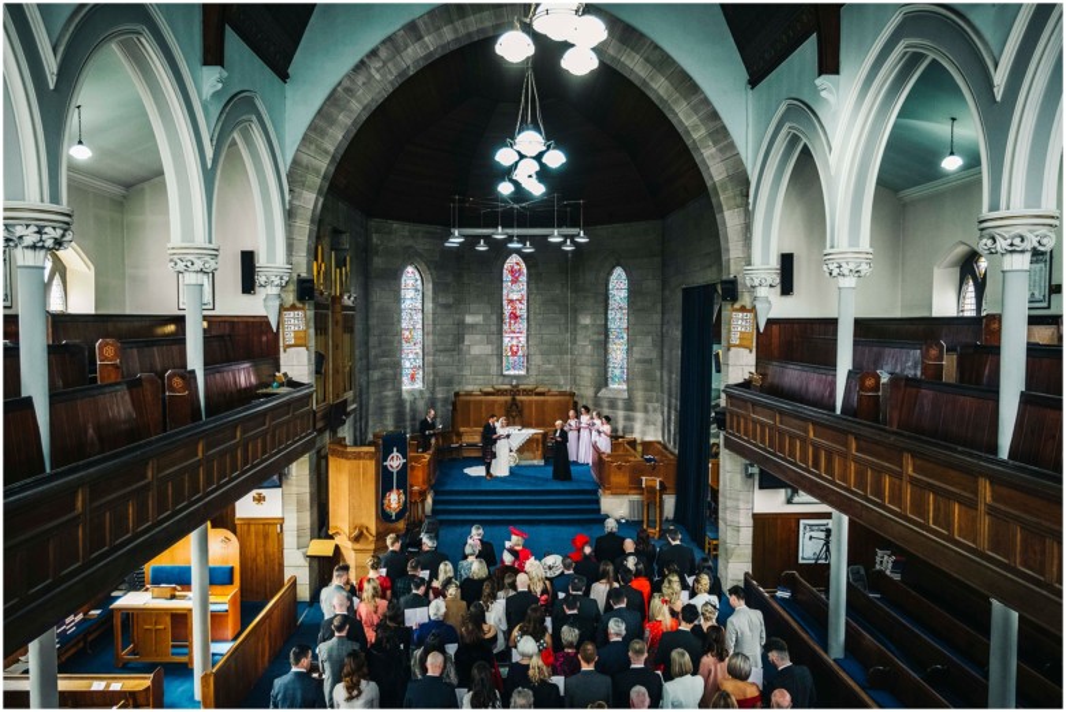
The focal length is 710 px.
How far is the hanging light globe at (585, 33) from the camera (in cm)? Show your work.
Opposite edges: (569, 35), (607, 35)
Physical size ~ 32.5 cm
Size in pixels = 607 - 569 = 38 px
Depth = focal length * physical size / size in pixels = 710 * 32.5 / 38 = 607.2 cm
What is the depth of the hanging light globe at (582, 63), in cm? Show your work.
Opposite edges: (560, 61), (599, 61)
Physical size ~ 36.4 cm
Size in pixels = 599 - 560 = 39 px
Depth = focal length * physical size / size in pixels = 710 * 36.4 / 39 = 662.7 cm
